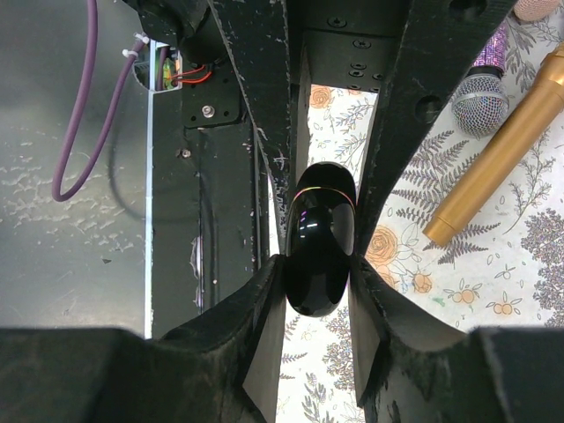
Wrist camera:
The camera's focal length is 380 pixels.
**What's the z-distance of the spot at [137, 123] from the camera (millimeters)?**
~477 mm

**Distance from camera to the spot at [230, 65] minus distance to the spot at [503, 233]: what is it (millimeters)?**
~97 mm

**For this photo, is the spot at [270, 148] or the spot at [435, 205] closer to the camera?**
the spot at [270, 148]

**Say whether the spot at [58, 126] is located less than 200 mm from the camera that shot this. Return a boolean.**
false

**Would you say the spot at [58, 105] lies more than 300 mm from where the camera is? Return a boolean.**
true

